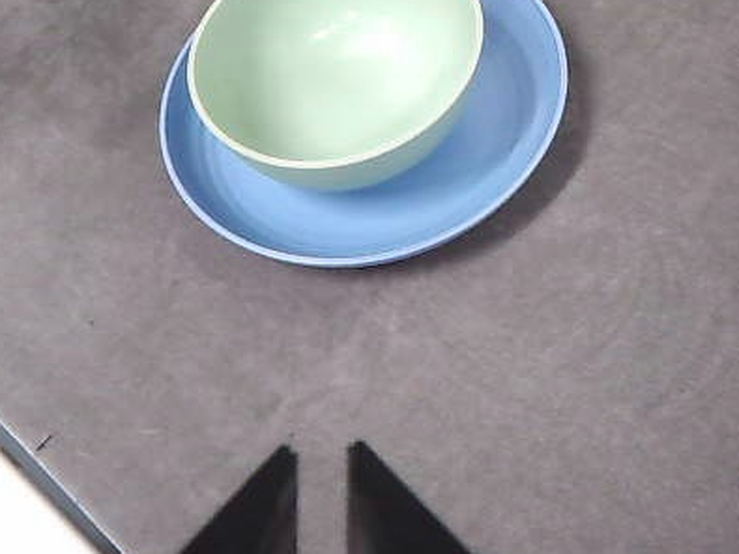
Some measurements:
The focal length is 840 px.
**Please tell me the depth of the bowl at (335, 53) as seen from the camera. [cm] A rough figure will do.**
44 cm

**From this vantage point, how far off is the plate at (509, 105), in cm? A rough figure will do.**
41 cm

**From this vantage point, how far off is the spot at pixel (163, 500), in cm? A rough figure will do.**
35 cm

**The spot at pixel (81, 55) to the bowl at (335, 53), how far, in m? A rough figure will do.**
0.16 m

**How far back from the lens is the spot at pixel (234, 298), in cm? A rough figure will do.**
39 cm

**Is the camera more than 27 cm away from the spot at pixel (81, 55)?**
Yes

